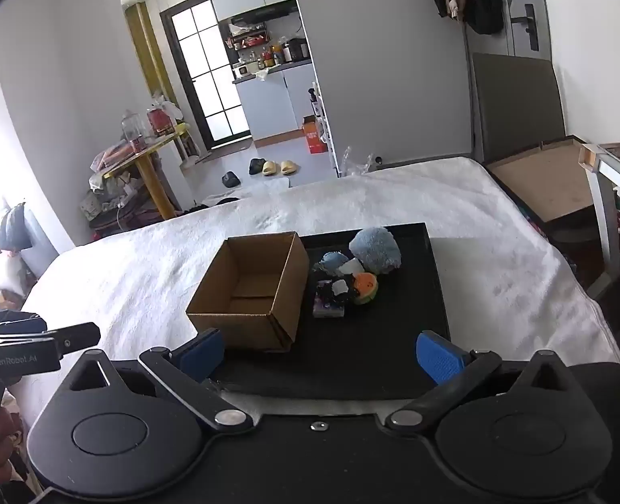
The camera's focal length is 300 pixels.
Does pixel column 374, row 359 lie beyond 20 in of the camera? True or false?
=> false
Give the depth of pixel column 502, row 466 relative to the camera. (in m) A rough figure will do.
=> ~0.03 m
